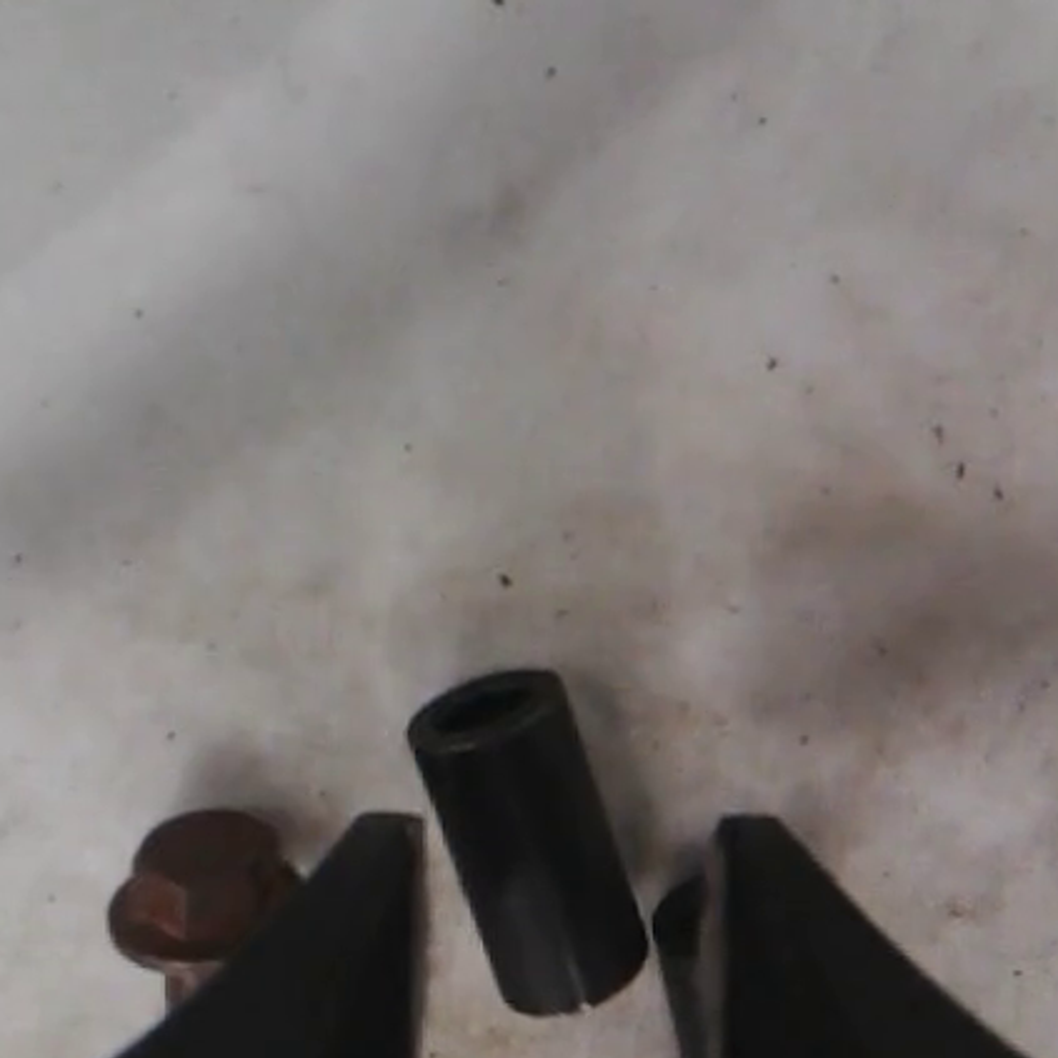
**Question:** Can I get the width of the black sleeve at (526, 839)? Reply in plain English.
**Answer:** I'd say 0.017 metres.

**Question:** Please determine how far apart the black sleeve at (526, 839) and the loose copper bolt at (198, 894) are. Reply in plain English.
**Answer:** Straight line: 0.034 metres.

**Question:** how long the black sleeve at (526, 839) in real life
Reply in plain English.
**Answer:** Best guess, 0.037 metres.

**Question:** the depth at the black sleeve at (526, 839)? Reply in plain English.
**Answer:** I'd estimate 0.129 metres.

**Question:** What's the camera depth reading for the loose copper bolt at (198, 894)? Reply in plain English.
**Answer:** I'd estimate 0.128 metres.

